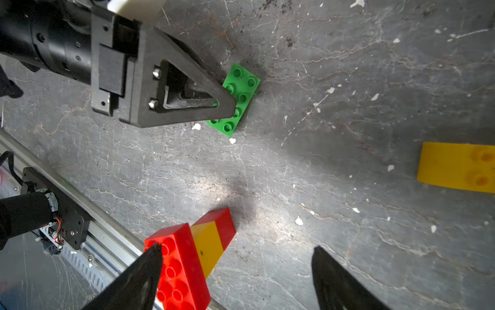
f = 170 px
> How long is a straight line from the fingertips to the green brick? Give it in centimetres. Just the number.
14.6
